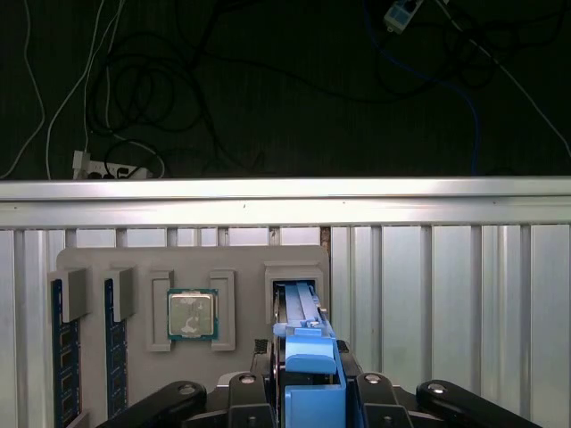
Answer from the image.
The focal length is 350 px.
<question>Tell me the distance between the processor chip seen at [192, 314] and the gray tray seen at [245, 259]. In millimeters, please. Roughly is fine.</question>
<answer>55 mm</answer>
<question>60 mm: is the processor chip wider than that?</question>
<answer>no</answer>
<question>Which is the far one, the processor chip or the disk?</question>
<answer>the processor chip</answer>
